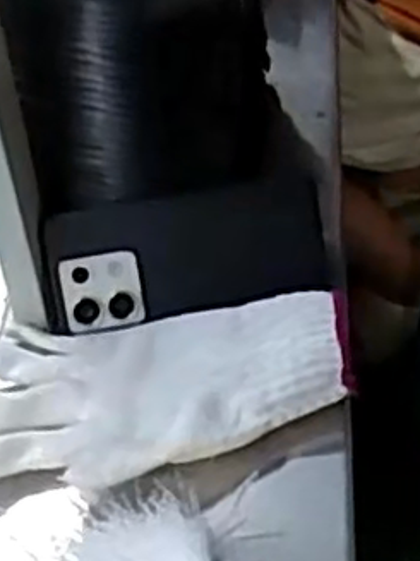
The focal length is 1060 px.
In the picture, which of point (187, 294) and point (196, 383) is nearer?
point (196, 383)

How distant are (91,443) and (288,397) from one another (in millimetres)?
105

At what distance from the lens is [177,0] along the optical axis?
0.60 meters

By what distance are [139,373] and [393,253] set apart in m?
0.95

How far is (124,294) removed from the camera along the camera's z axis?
62.0cm

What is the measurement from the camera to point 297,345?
22.09 inches

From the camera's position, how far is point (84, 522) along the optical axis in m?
0.52

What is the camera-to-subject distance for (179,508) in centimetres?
51.2

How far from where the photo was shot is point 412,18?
1.07 meters

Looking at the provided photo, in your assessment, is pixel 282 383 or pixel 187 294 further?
pixel 187 294

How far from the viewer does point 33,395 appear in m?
0.57

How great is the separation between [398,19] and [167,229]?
1.843 ft

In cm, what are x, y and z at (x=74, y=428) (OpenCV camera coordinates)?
(-7.2, 7.8, 56.2)

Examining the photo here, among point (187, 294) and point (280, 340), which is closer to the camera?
point (280, 340)

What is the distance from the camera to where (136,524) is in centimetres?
50.7

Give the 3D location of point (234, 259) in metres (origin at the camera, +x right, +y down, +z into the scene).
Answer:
(0.014, -0.012, 0.635)

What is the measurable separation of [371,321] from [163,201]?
83.2 centimetres

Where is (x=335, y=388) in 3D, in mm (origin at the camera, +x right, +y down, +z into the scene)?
(66, 57, 556)

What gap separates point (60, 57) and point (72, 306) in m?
0.14

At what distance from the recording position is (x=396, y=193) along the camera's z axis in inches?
57.46

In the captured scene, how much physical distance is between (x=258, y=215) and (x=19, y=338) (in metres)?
0.16
